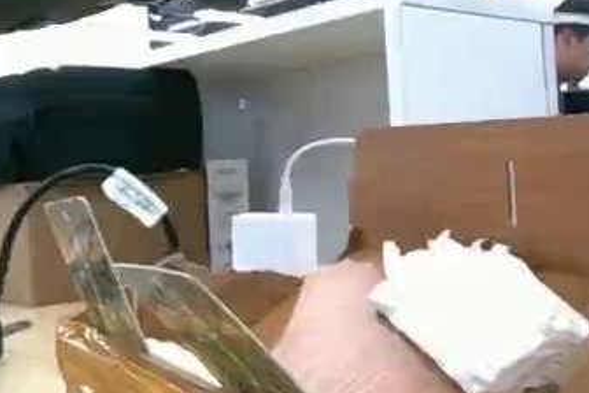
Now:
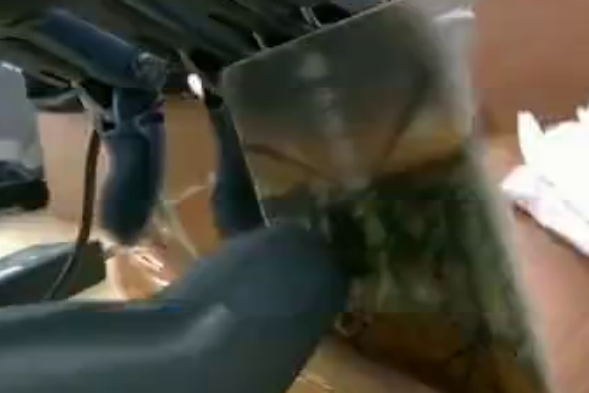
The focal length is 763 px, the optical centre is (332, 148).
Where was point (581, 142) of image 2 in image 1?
[427, 267]
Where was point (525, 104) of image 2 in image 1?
[390, 232]
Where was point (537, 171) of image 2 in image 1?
[394, 286]
